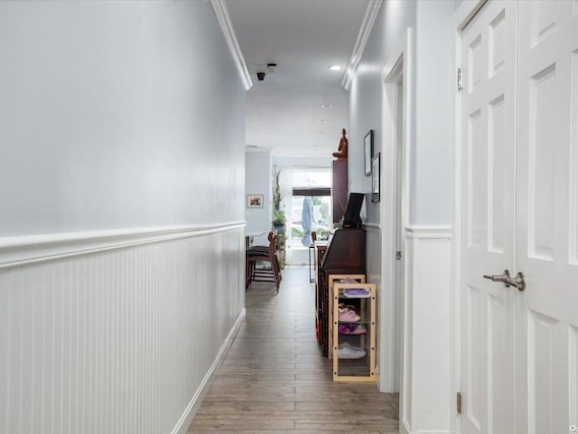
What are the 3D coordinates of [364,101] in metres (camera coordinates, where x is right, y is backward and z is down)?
(0.64, -4.05, -0.99)

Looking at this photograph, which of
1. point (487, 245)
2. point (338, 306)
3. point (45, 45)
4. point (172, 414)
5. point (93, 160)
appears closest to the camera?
point (45, 45)

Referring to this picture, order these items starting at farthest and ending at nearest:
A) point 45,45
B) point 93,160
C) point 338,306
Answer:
point 338,306, point 93,160, point 45,45

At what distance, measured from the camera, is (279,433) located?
2.50m

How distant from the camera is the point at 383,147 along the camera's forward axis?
310 cm

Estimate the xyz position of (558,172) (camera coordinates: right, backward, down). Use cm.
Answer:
(77, -135, -13)

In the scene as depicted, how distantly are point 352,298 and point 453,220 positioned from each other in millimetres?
1512

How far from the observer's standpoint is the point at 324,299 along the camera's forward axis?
13.1 feet

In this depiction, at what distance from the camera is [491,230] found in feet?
5.97

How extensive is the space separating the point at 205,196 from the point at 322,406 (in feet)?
4.87

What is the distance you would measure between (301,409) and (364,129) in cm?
230

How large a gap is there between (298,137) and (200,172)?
661 cm

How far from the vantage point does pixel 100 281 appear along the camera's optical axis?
1427 millimetres

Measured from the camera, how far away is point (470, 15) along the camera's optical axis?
202 cm

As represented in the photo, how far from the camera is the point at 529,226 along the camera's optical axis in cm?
151

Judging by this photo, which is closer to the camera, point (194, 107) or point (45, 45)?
point (45, 45)

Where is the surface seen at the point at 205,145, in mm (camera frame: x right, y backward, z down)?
(-518, -2995, -443)

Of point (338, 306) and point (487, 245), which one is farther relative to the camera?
point (338, 306)

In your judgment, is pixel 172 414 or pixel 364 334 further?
pixel 364 334

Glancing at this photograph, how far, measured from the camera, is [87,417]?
4.46 feet

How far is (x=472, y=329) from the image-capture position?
2007mm

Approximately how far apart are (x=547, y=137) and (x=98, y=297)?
1.41 meters

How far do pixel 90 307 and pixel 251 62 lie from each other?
386 centimetres
